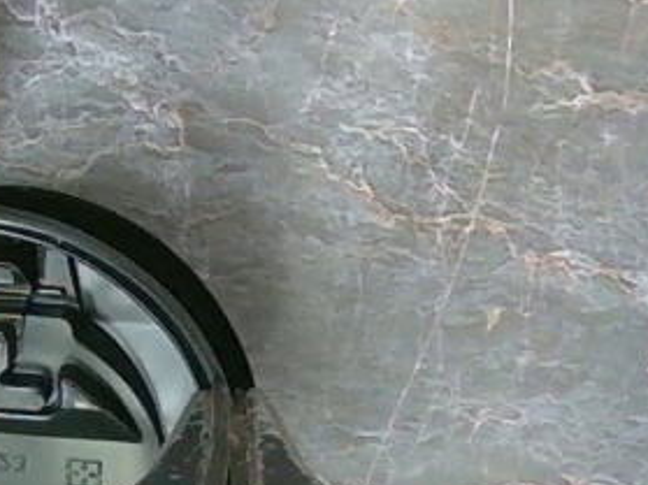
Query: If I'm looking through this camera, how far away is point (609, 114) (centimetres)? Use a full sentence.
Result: Point (609, 114) has a depth from the camera of 21.5 cm.
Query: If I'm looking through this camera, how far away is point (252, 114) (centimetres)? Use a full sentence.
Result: Point (252, 114) has a depth from the camera of 20.1 cm.
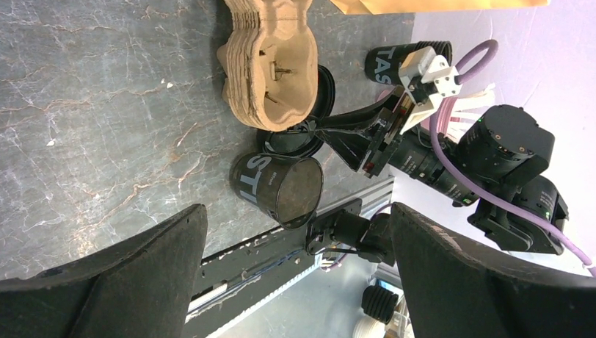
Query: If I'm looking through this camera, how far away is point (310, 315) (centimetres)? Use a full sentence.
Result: Point (310, 315) has a depth from the camera of 67.1 cm.
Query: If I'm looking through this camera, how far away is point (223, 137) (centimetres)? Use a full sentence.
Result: Point (223, 137) has a depth from the camera of 37.8 cm.
